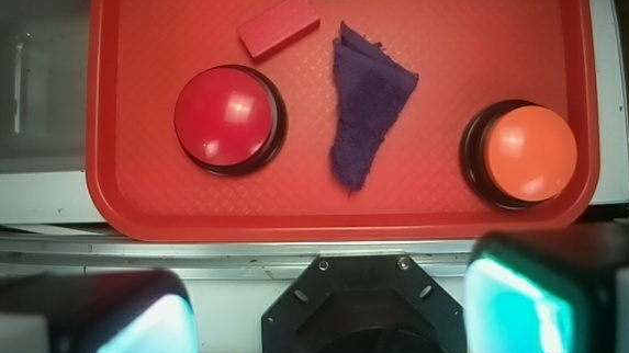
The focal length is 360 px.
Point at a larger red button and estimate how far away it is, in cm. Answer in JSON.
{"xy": [224, 114], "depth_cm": 25.2}
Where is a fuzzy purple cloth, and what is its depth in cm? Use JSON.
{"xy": [366, 107], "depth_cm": 27.6}
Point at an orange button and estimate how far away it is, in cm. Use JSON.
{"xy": [530, 152], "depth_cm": 25.5}
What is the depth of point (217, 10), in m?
0.290
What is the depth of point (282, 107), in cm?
27.6
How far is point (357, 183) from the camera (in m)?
0.280
